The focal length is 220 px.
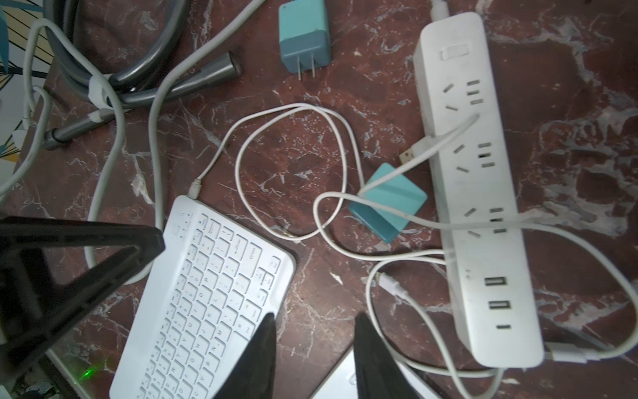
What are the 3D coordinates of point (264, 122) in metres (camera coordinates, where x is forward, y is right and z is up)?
(0.224, -0.049, 0.069)

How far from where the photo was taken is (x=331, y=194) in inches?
6.90

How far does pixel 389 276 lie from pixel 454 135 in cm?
10.8

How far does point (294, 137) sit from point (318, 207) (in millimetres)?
67

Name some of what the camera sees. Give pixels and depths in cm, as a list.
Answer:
- teal charger [401, 192]: 16.5 cm
- white power strip [473, 207]: 15.1 cm

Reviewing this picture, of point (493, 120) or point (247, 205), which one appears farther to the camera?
point (247, 205)

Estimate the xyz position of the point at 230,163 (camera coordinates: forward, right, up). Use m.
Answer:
(0.233, -0.086, 0.032)

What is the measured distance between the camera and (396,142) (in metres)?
0.191

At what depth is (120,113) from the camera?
23.0cm

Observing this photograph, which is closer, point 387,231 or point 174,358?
point 387,231

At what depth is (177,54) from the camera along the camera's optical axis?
253mm

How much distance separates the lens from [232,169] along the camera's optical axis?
0.762 feet

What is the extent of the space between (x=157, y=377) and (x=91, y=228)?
212 mm

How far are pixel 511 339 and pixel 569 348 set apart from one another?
0.047 metres

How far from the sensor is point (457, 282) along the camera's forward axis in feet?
0.513

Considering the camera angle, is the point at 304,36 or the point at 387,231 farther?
the point at 304,36

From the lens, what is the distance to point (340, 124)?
0.204 m

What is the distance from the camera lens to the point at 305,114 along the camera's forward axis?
0.213m
